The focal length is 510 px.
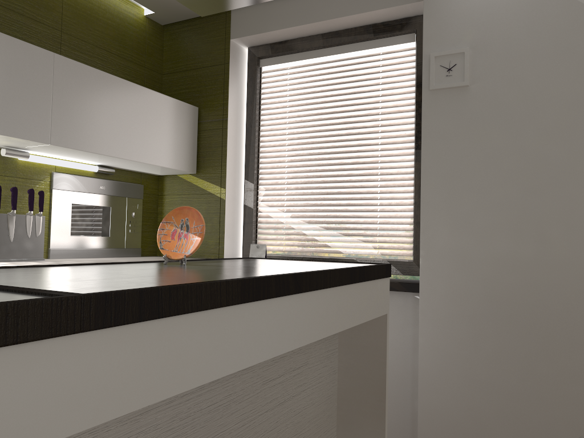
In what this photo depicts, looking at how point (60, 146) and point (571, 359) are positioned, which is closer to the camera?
point (571, 359)

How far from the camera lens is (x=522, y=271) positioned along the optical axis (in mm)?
2253

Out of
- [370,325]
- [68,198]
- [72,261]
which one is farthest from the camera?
[68,198]

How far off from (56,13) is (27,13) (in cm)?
18

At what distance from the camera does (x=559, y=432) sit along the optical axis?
2.16 m

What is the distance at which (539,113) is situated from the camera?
2.25 metres

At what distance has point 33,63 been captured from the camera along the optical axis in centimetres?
226

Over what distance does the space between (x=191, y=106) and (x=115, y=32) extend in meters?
0.63

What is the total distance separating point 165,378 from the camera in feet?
2.87

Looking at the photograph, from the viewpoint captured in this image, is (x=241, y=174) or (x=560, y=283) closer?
(x=560, y=283)

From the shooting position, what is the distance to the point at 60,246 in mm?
2750

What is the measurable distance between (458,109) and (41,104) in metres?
1.94

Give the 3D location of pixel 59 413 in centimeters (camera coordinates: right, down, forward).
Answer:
(-32, 27, 69)

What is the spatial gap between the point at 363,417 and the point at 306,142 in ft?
5.62

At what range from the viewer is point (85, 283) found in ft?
3.05

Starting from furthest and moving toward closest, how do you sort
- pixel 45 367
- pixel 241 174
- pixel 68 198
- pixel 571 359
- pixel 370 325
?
pixel 241 174 → pixel 68 198 → pixel 571 359 → pixel 370 325 → pixel 45 367

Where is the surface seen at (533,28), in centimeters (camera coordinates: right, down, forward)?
(109, -86, 228)

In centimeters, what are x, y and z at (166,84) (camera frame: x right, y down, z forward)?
(-85, -91, 344)

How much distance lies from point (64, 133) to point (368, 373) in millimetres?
1764

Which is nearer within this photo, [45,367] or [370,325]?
[45,367]

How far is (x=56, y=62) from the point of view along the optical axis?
93.1 inches

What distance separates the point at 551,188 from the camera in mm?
2215

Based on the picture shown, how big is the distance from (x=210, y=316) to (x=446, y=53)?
6.46 ft
